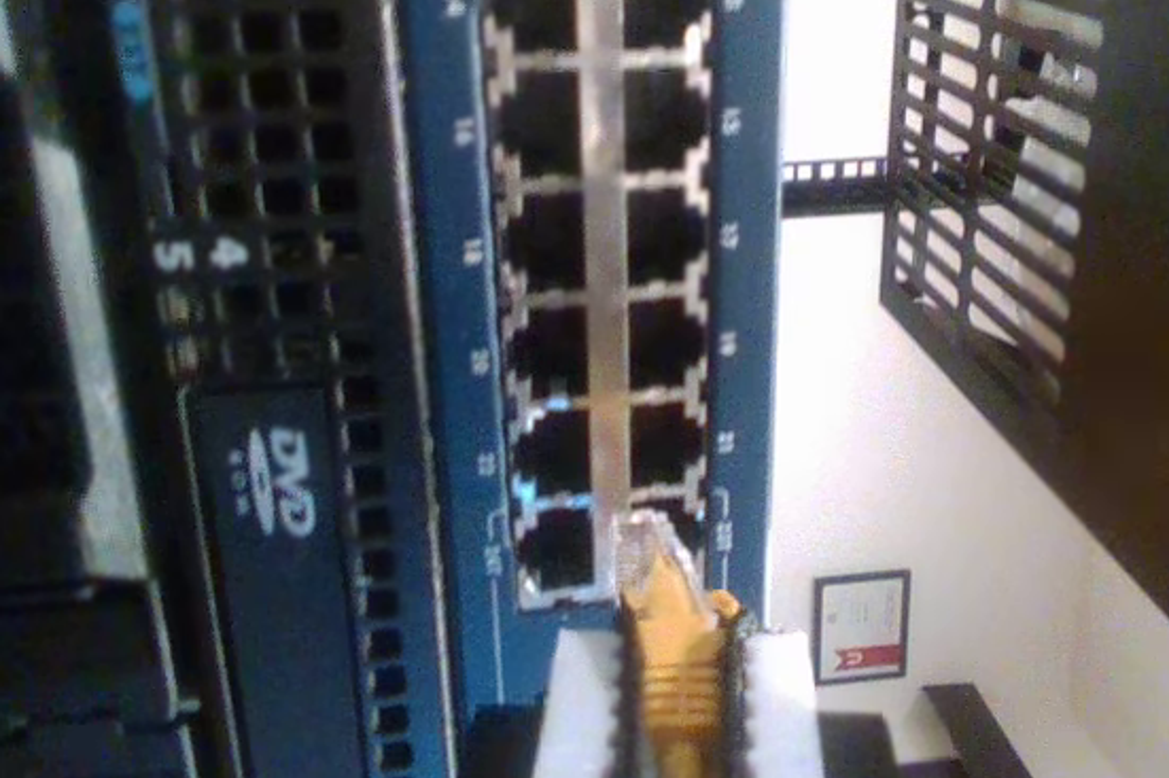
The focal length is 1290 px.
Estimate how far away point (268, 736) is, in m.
0.160
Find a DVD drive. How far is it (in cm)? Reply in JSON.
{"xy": [289, 556], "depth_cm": 15.2}
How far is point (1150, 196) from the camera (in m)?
0.363
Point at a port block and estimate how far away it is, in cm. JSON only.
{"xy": [599, 257], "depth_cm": 15.6}
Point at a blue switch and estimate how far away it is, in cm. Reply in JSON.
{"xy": [461, 418], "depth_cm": 16.0}
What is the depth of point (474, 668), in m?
0.173
